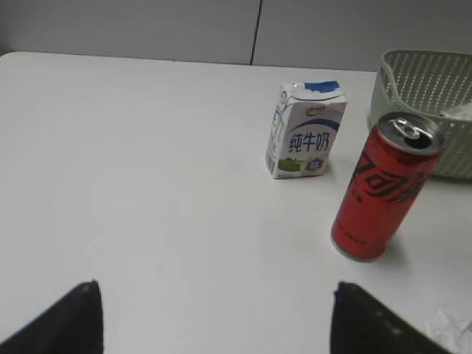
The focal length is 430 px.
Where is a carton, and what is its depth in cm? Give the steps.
Position in the image: (307, 131)
Opposite edges: (290, 178), (317, 82)
Size in pixels = √((317 − 290)² + (178 − 82)²) = 100 px
Physical size ≈ 10.9 cm
Depth = focal length × physical size ÷ size in pixels = 430 × 10.9 ÷ 100 = 46.9 cm
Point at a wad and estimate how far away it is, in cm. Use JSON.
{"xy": [453, 326], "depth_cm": 34.3}
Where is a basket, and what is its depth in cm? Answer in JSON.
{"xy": [437, 105], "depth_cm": 62.4}
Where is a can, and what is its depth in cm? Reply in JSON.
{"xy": [382, 190], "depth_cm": 36.3}
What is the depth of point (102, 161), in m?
0.50
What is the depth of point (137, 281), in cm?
39.2
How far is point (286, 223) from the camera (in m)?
0.45
